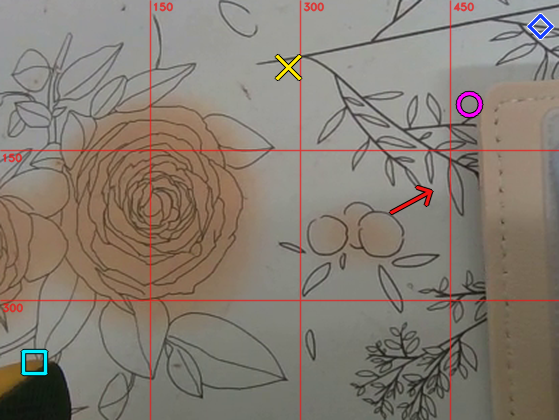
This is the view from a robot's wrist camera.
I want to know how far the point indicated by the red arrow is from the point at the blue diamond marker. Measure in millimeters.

40 millimeters

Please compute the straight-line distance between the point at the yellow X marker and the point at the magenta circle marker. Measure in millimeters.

38 millimeters

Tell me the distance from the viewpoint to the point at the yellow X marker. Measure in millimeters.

110 millimeters

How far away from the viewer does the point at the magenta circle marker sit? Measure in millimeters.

103 millimeters

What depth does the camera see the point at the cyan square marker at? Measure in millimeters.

92 millimeters

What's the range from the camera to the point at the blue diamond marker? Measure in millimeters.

101 millimeters

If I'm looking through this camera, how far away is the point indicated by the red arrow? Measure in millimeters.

104 millimeters

